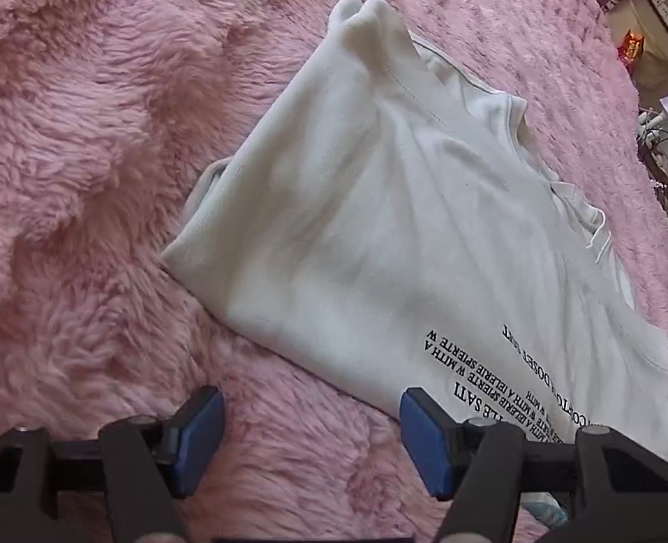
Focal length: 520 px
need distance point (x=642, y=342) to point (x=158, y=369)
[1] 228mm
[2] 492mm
[2] 492mm
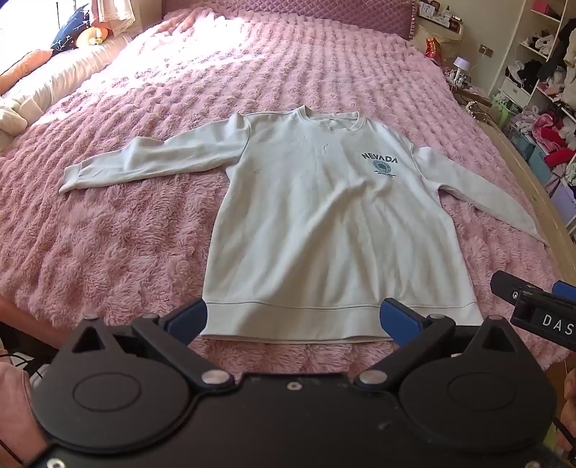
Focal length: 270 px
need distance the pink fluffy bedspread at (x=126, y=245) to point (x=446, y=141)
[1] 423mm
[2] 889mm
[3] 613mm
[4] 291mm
[2] 889mm
